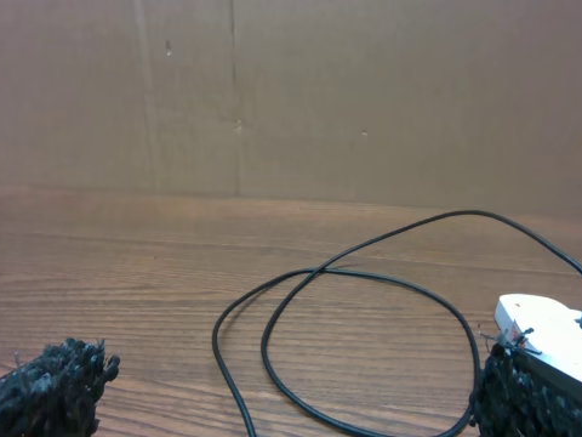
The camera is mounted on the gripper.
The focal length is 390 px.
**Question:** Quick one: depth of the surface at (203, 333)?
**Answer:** Around 14.5 in

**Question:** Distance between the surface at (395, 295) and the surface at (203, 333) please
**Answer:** Around 7.9 in

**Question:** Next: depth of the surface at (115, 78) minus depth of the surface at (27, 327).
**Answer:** Around 9.1 in

